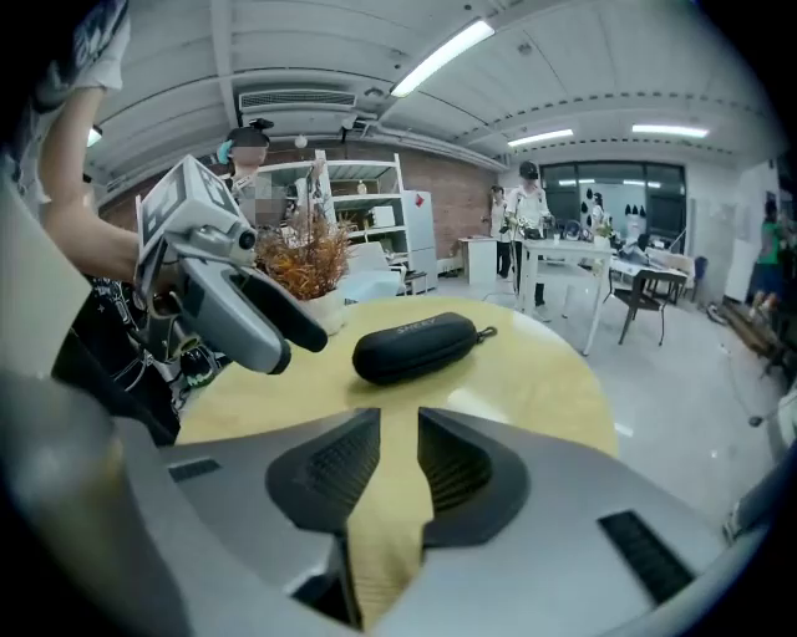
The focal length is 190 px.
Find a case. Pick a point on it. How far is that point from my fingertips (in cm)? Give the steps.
Where the fingertips would meet: at (386, 401), depth ≈ 10.7 cm
Case: at (414, 347), depth ≈ 20.5 cm
Ahead = object depth - fingertip depth = 20.5 - 10.7 = 9.8 cm
Right of the fingertips ≈ 2.5 cm
Down from the fingertips ≈ -1.5 cm
Straight-line distance = √(ahead² + right² + down²) = √(9.8² + 2.5² + (-1.5)²) = 10.2 cm
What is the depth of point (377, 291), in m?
1.056
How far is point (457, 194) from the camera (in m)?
3.554
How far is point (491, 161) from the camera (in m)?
3.325
